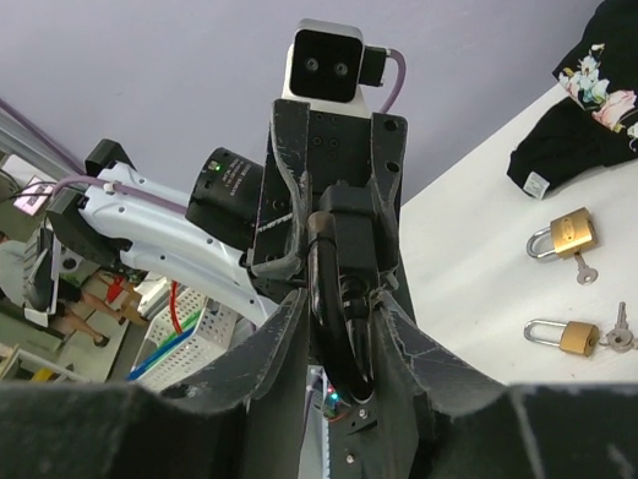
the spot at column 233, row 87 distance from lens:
28.8 in.
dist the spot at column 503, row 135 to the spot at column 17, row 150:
29.4 in.
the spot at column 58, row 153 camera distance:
31.5 in.
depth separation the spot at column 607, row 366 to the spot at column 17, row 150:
14.7 in.
